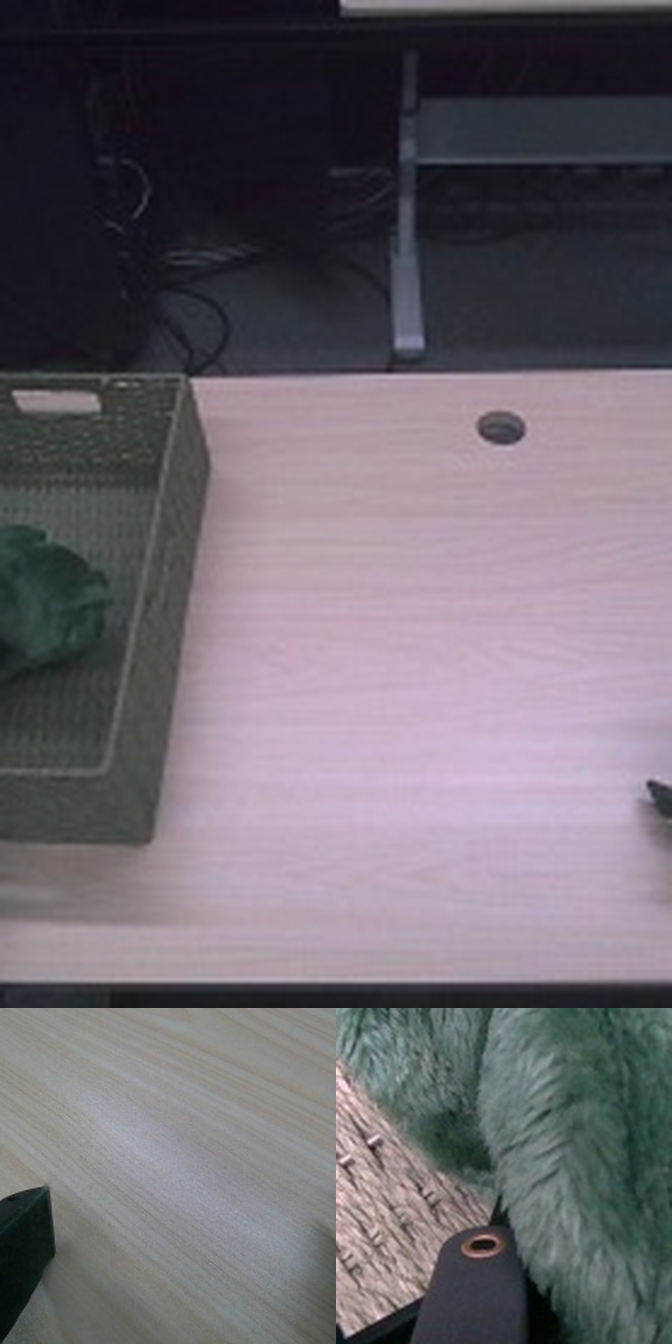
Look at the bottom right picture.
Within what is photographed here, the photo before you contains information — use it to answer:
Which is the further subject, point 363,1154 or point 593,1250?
point 363,1154

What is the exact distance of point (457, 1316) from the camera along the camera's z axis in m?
0.067

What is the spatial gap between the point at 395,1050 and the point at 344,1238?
106mm

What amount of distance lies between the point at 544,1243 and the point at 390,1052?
0.040 m

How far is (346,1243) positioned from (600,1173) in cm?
12.8

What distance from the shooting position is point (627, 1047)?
0.067 meters

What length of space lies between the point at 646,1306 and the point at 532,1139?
0.087ft

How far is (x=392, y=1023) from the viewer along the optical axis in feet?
0.279

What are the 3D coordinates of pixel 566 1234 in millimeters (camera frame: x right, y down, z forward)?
(8, 8, 70)

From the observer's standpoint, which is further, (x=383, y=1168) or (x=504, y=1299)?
(x=383, y=1168)

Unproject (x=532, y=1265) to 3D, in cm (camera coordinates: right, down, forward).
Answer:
(0.4, 1.2, 7.5)

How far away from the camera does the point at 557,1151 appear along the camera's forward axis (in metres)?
0.071

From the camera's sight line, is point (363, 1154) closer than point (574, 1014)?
No

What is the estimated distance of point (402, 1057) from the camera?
0.087 m

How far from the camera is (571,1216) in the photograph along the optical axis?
0.230 feet

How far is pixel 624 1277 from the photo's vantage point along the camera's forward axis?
6.6 centimetres

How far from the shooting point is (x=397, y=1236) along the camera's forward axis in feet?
0.578

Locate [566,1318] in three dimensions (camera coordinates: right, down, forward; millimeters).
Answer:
(8, 19, 70)

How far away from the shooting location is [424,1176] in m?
0.175

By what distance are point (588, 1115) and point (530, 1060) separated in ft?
0.038
